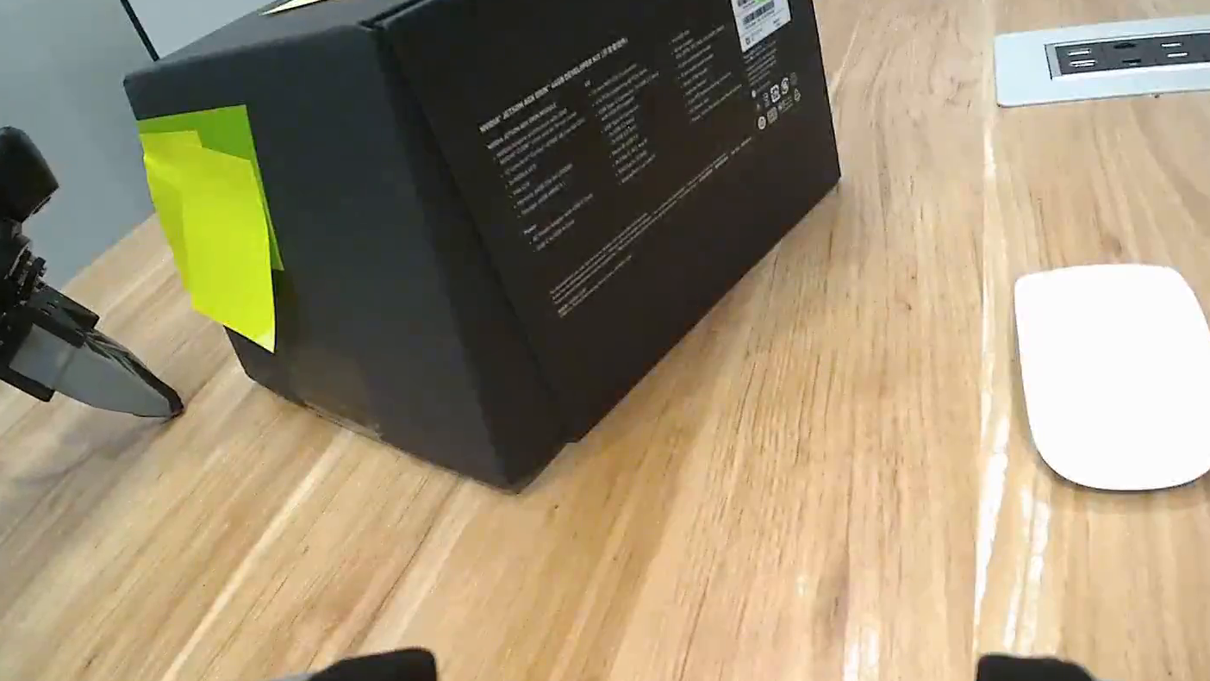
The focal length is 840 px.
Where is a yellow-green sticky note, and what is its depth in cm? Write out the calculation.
Pixel: (202, 165)
Opposite edges: (189, 113), (242, 333)
Apparent size = √((242 - 189)² + (333 - 113)²) = 226 px
Physical size ≈ 9.1 cm
Distance = focal length · physical size / apparent size = 840 · 9.1 / 226 = 33.8 cm
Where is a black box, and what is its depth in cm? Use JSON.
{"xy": [532, 146], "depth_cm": 25.7}
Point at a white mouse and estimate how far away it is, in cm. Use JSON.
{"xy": [1121, 372], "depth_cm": 25.2}
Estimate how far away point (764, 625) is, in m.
0.23
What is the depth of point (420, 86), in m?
0.22
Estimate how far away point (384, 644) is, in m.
0.26
